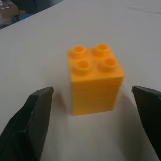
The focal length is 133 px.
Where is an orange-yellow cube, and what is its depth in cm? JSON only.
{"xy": [95, 72], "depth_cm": 8.0}
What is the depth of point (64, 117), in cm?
9.7
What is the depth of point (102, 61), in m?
0.082
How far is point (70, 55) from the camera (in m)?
0.092
